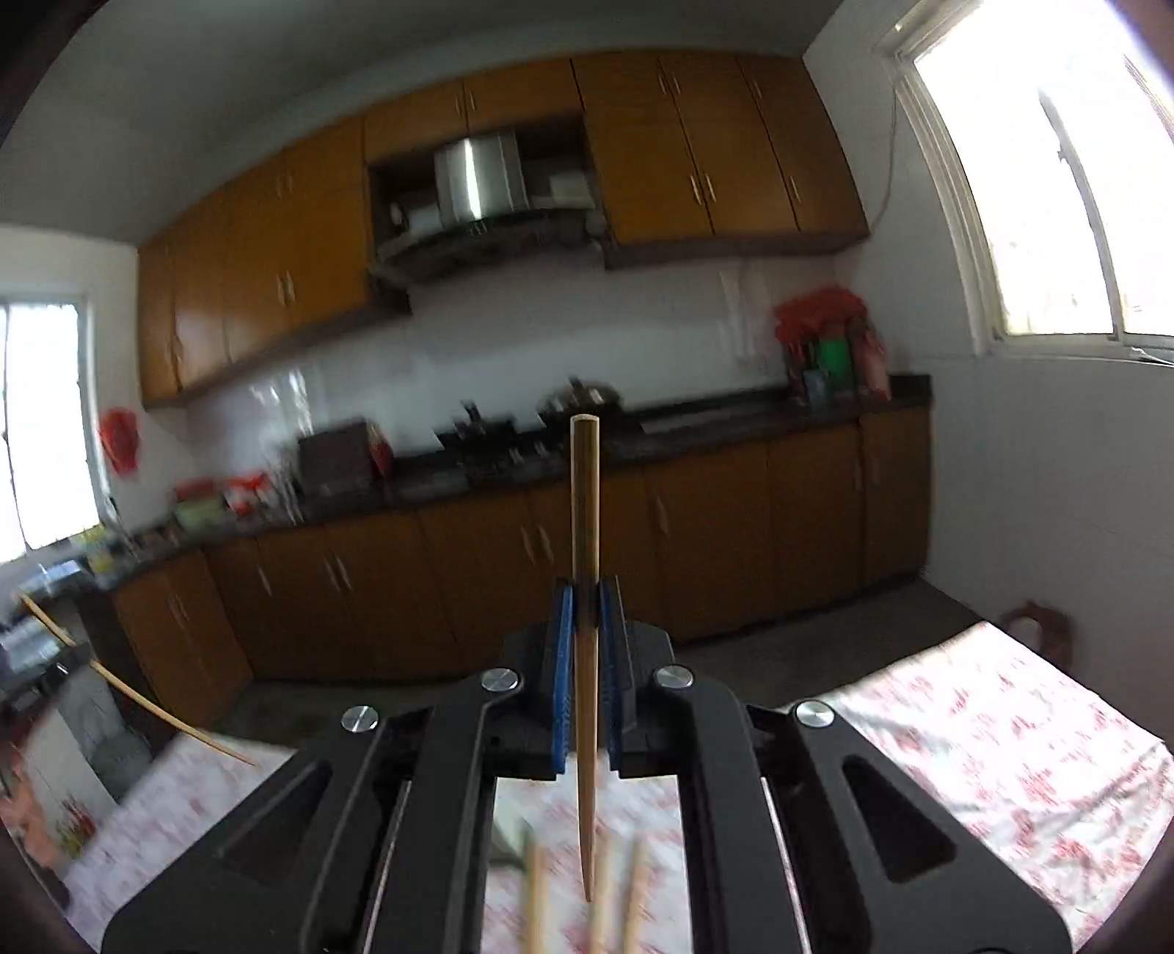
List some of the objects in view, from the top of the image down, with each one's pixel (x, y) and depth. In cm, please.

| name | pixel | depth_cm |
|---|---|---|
| brown wooden cabinet | [807, 147] | 137.5 |
| silver range hood | [484, 213] | 134.5 |
| metal cooking pot | [600, 399] | 157.4 |
| brown wooden cabinet | [896, 444] | 139.6 |
| brown wooden cabinet | [817, 487] | 142.6 |
| brown wooden cabinet | [712, 511] | 143.8 |
| brown wooden cabinet | [628, 545] | 145.4 |
| brown wooden cabinet | [483, 552] | 145.1 |
| brown wooden cabinet | [385, 570] | 145.9 |
| brown wooden cabinet | [240, 577] | 147.0 |
| brown wooden cabinet | [323, 640] | 151.9 |

